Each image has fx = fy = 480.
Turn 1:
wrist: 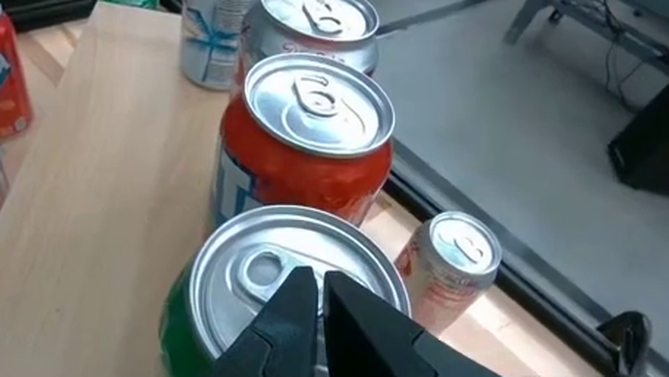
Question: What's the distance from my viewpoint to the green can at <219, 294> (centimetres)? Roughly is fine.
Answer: 12 centimeters

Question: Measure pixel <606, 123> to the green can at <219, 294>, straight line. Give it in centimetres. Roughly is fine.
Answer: 282 centimeters

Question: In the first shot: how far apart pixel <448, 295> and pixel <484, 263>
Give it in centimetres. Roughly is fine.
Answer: 3 centimeters

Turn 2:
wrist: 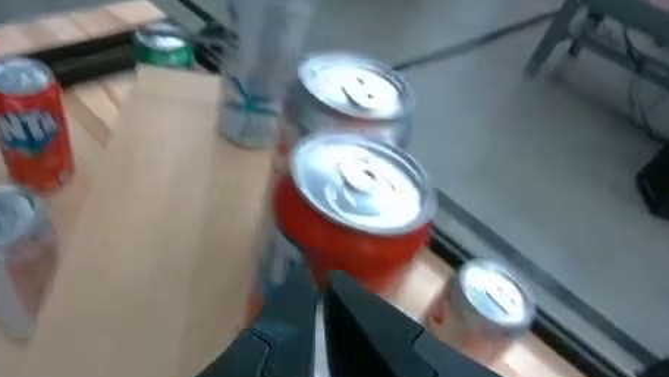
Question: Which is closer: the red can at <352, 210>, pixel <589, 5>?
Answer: The red can at <352, 210>

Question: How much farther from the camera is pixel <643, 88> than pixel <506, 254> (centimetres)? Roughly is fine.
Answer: 119 centimeters

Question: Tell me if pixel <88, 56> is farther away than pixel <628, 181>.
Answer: No

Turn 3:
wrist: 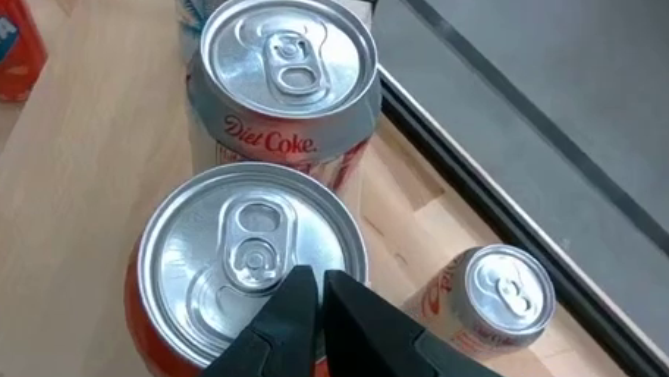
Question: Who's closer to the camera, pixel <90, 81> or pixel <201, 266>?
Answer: Pixel <201, 266>

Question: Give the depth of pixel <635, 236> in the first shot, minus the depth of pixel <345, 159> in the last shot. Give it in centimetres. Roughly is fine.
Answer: 188 centimeters

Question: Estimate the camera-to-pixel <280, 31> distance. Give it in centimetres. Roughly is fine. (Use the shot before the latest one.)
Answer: 30 centimeters

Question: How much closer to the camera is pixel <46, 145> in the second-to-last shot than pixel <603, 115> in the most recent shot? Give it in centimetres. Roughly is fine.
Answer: 137 centimeters

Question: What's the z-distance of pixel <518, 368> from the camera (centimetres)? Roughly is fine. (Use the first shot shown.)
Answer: 44 centimeters

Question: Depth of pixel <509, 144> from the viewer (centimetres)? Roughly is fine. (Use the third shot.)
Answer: 165 centimeters

